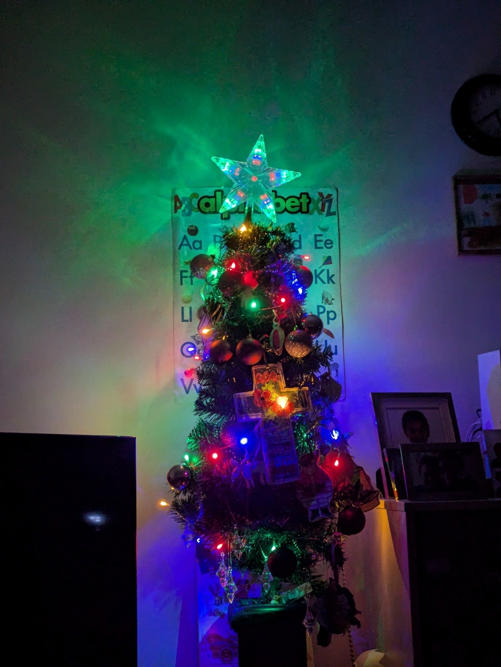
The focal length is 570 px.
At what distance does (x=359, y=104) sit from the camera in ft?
7.95

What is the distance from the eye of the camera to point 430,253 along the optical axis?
2.39 m

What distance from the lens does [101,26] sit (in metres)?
2.38

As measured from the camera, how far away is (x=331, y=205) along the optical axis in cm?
237

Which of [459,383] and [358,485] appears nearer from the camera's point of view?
[358,485]

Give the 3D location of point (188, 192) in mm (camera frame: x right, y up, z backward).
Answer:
(-252, 579, -2336)

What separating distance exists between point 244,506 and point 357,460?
69 centimetres

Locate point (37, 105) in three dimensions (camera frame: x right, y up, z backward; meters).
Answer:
(-0.88, 0.94, -2.35)

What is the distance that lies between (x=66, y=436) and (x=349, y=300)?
1348 millimetres

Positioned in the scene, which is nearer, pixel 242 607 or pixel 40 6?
pixel 242 607

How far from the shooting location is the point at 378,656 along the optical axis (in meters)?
1.83

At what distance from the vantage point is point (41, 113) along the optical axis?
7.71ft

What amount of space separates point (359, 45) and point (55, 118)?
4.31ft

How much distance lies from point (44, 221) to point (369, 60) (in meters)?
1.53

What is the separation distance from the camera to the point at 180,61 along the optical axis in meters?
2.38

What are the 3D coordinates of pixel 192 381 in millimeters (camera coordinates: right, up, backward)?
(-227, -188, -2244)

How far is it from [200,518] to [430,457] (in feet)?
2.41

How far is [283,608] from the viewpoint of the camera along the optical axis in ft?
5.14

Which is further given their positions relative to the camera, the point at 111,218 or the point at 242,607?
the point at 111,218

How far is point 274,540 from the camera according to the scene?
1681 mm

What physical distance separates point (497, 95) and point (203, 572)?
2267 mm
